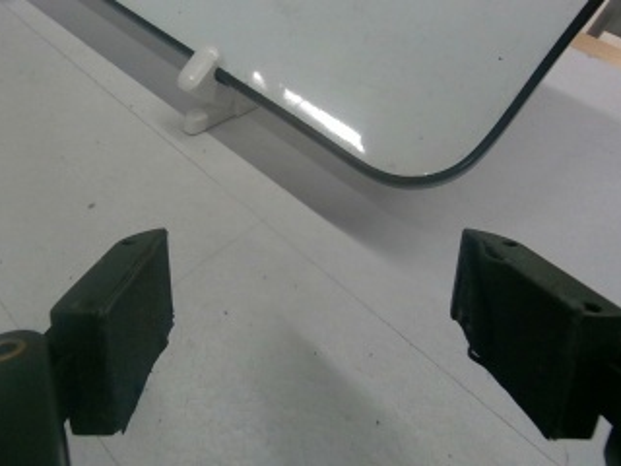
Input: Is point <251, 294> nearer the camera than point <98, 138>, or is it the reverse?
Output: Point <251, 294>
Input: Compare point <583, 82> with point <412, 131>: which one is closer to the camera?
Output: Point <412, 131>
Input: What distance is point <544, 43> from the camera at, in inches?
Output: About 6 inches
